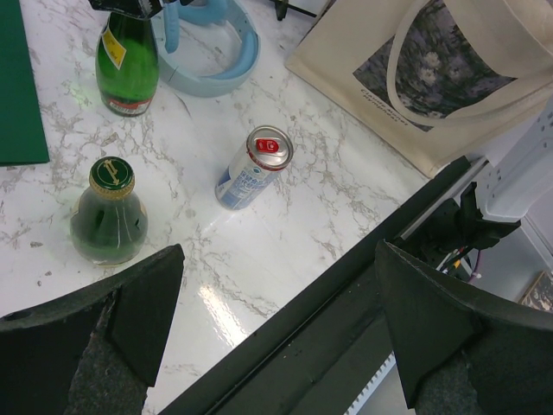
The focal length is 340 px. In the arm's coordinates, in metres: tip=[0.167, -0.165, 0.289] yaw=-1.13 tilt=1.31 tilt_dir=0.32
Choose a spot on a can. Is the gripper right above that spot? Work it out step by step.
Can: pixel (265, 153)
Where the gripper would land: (177, 314)
Error right in the picture ≈ 0.053 m
Error up in the picture ≈ 0.150 m
Picture right, in the arm's axes = (cos(yaw), sin(yaw)) = (cos(-1.13), sin(-1.13)) = (0.427, -0.904)
Picture up, in the arm's axes = (-sin(yaw), cos(yaw)) = (0.904, 0.427)
Move = error right × picture right + error up × picture up = 0.053 × (0.427, -0.904) + 0.150 × (0.904, 0.427) = (0.158, 0.016) m
New position = tip + move = (0.167, -0.165) + (0.158, 0.016) = (0.325, -0.149) m
Length of the move = √(0.158² + 0.016²) = 0.159 m
Lined up (within 0.02 m)? 0.159 ≥ 0.02, so no
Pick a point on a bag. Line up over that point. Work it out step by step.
Bag: pixel (441, 75)
Where the gripper would land: (177, 314)
Error right in the picture ≈ 0.290 m
Error up in the picture ≈ 0.309 m
Picture right, in the arm's axes = (cos(yaw), sin(yaw)) = (cos(-1.13), sin(-1.13)) = (0.427, -0.904)
Picture up, in the arm's axes = (-sin(yaw), cos(yaw)) = (0.904, 0.427)
Move = error right × picture right + error up × picture up = 0.290 × (0.427, -0.904) + 0.309 × (0.904, 0.427) = (0.403, -0.130) m
New position = tip + move = (0.167, -0.165) + (0.403, -0.130) = (0.570, -0.295) m
Length of the move = √(0.403² + (-0.130)²) = 0.423 m
Lined up to begin with (within 0.02 m)? 0.423 ≥ 0.02, so no
